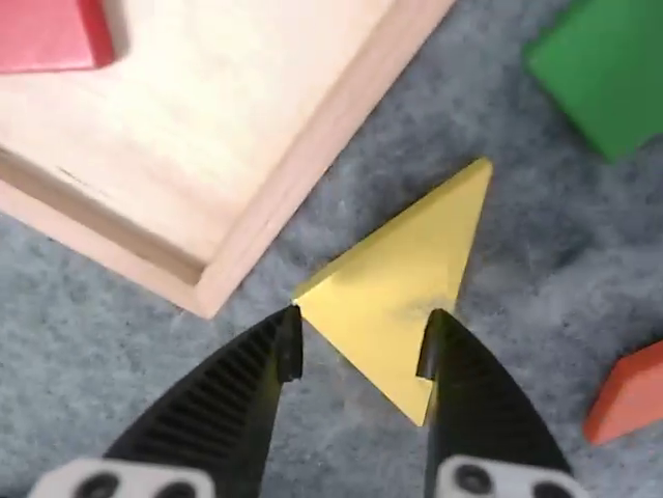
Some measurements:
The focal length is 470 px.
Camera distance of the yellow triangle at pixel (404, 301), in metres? Its depth is about 0.142 m.
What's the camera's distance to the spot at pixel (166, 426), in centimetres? It's about 8.4 cm away.
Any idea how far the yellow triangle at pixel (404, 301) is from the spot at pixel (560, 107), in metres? It comes to 0.066 m.
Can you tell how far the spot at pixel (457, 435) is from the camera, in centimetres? I'd estimate 8.4 cm.
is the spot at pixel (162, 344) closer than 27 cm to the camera Yes.
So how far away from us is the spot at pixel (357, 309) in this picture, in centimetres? Estimated at 14.4 cm.
